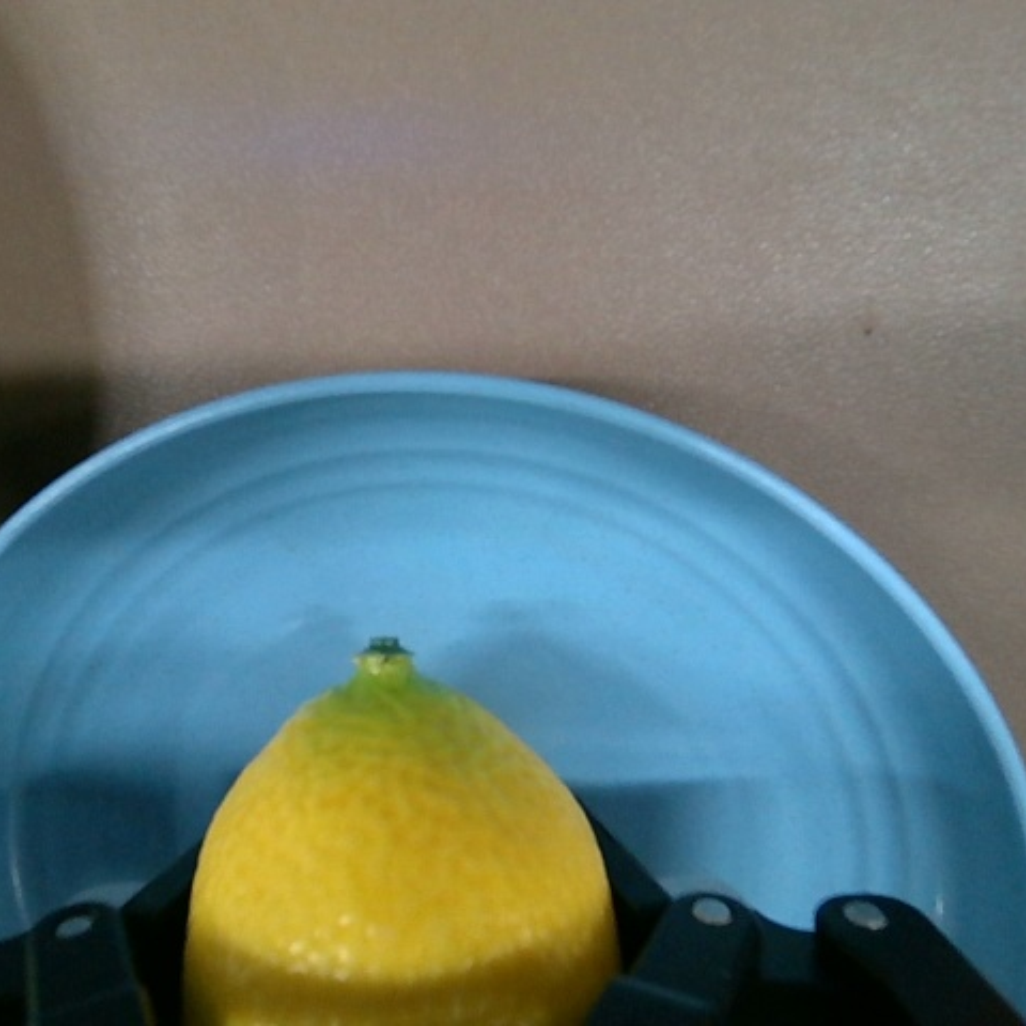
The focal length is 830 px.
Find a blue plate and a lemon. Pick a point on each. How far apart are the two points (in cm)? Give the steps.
Blue plate: pixel (738, 685), depth: about 13.9 cm
Lemon: pixel (402, 866), depth: about 9.8 cm
Offset across the image: about 5.5 cm
Depth offset = 13.9 - 9.8 = 4.1 cm
Total distance = sqrt(offset across the image^2 + depth offset^2) = sqrt(5.5^2 + 4.1^2) = 6.9 cm
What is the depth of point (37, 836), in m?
0.153
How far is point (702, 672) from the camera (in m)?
0.139
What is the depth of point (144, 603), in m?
0.144
